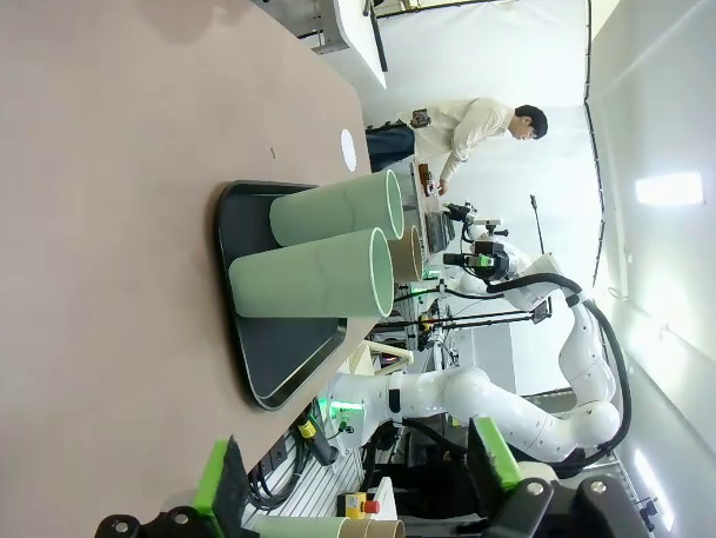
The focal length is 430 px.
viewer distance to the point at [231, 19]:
0.5m.
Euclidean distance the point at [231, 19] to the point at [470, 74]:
3.4m.
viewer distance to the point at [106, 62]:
0.3m.
